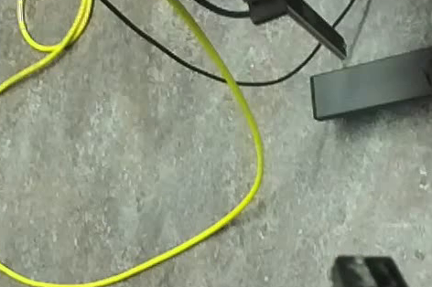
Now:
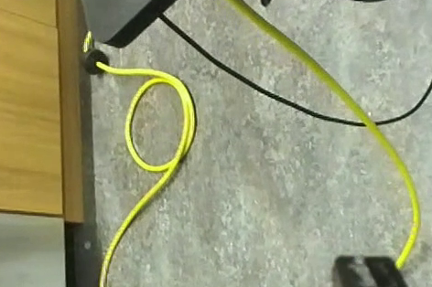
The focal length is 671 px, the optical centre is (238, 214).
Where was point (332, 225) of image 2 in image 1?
[189, 158]
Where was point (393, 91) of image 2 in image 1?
[279, 52]
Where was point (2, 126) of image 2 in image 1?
out of view
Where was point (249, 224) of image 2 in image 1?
[114, 132]
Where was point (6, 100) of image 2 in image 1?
out of view
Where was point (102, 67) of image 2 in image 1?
out of view
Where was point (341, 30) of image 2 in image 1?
out of view
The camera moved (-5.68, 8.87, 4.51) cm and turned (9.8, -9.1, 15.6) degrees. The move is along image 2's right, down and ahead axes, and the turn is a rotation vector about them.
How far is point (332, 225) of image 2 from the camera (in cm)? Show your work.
In image 1: (189, 158)
Lens distortion: small
With the camera's turn undone = (189, 158) rotated by (-9.8, 9.1, -15.6) degrees = (297, 273)
Disparity in y = 273 − 225 = 48 px
Pixels from centre = 273 − 214 = 59 px
Depth = (focal length × move down − pixels from centre × move ahead) ÷ disparity = (671 × 8.87 − 59 × 4.51) ÷ 48 = (5951.77 − 266.09) ÷ 48 = 5685.68 ÷ 48 = 118.5 cm
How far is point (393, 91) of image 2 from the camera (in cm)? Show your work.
In image 1: (279, 52)
Lens distortion: small
With the camera's turn undone = (279, 52) rotated by (-9.8, 9.1, -15.6) degrees = (355, 147)
Disparity in y = 147 − 91 = 56 px
Pixels from centre = 147 − 214 = -67 px
Depth = (focal length × move down − pixels from centre × move ahead) ÷ disparity = (671 × 8.87 − (-67) × 4.51) ÷ 56 = (5951.77 − (-302.17)) ÷ 56 = 6253.94 ÷ 56 = 111.7 cm
